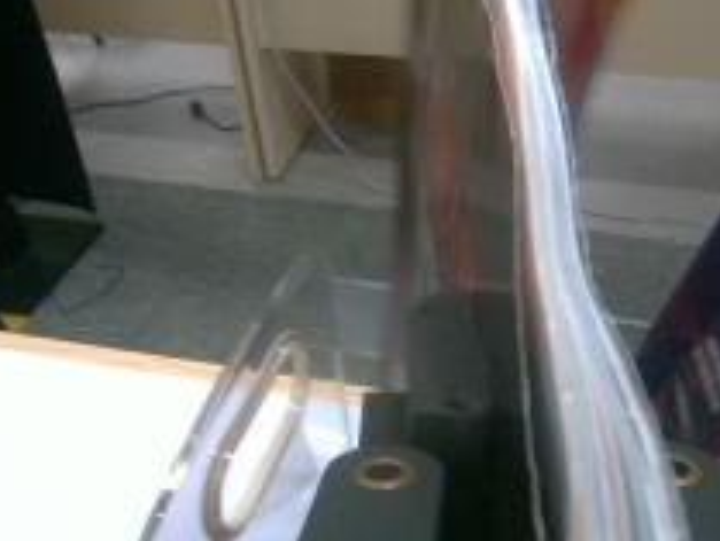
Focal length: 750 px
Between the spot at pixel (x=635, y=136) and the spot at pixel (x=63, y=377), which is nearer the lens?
the spot at pixel (x=63, y=377)
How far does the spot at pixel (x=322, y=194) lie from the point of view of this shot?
1.65 metres
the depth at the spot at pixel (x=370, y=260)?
1.46 metres
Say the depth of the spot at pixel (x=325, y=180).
1.69 metres
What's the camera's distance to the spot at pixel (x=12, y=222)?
1.51 metres
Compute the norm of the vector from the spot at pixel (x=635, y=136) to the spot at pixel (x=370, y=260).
0.77 metres
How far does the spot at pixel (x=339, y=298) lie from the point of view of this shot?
0.31 metres
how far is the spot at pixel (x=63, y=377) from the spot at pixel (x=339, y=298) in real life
0.22 metres
